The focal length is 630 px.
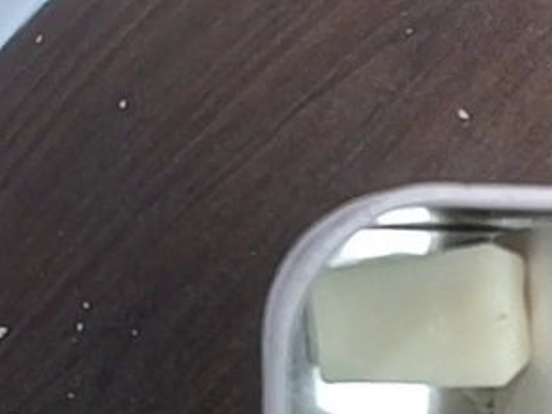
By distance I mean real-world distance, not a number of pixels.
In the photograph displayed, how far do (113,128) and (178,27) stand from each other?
6.9cm

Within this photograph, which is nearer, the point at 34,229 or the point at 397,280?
the point at 397,280

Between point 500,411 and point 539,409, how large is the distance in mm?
23

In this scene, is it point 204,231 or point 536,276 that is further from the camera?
point 204,231

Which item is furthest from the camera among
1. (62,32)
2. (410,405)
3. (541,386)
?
(62,32)

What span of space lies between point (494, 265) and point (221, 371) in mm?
172

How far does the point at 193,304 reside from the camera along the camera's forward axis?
0.27 metres

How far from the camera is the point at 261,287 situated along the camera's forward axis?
0.26 metres

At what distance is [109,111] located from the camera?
33.8cm

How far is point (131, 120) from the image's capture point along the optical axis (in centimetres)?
32.8

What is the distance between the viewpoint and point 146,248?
29.1 cm

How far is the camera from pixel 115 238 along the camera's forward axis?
0.30 metres

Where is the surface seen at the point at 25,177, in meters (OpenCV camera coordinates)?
(-0.144, -0.021, 0.344)

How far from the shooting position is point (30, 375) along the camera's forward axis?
0.945 ft

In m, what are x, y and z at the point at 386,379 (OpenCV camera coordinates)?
(0.020, 0.031, 0.110)

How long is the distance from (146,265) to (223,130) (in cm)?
7.4

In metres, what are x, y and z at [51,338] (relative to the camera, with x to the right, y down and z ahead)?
(-0.111, 0.062, 0.292)

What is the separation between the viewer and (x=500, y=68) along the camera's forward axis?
0.26 metres

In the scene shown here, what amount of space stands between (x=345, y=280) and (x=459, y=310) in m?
0.02

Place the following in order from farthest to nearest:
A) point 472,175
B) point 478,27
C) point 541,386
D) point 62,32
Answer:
point 62,32 → point 478,27 → point 472,175 → point 541,386

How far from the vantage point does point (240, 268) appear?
10.57 inches

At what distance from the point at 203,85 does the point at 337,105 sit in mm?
75

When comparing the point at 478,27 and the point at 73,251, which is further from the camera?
the point at 73,251
